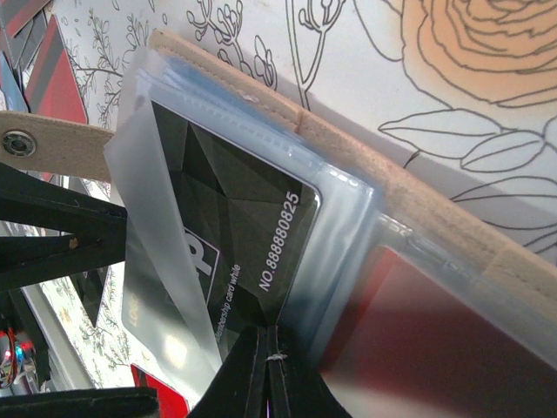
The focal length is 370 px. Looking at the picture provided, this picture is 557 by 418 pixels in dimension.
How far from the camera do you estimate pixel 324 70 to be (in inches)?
2.93

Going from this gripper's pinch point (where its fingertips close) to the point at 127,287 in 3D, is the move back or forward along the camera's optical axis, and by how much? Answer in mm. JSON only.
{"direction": "forward", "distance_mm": 27}

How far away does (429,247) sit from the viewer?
63 mm

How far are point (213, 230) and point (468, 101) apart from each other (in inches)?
2.33

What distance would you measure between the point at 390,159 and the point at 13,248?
0.125m

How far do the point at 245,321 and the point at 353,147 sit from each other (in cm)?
5.1

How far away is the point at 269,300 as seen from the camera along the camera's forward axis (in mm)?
88

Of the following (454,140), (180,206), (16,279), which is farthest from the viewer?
(16,279)

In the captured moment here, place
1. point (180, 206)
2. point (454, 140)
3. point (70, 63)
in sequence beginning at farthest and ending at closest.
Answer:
point (70, 63) > point (180, 206) > point (454, 140)

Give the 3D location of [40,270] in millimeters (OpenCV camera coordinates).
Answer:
(-79, 20, 121)

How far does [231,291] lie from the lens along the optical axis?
9.4 cm

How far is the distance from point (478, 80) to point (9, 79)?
275 millimetres

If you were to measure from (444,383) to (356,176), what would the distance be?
0.128 feet

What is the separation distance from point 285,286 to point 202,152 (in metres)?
0.036

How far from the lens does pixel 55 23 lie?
0.540 feet

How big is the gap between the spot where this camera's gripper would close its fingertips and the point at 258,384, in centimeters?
2.9

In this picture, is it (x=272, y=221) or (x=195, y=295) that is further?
(x=195, y=295)

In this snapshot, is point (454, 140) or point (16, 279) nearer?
point (454, 140)

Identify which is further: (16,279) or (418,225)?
(16,279)

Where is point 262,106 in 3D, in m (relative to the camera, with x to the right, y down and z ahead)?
(-0.004, -0.023, 0.083)

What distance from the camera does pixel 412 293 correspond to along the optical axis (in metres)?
0.065

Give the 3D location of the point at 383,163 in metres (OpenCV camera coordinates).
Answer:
(0.019, -0.008, 0.068)

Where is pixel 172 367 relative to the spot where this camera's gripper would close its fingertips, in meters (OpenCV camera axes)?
(-0.033, 0.017, 0.025)

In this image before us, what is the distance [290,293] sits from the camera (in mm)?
83

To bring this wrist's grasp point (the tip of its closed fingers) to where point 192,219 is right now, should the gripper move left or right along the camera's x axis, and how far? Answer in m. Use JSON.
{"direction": "left", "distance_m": 0.020}

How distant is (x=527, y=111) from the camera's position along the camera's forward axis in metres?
0.053

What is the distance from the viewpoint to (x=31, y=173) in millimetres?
219
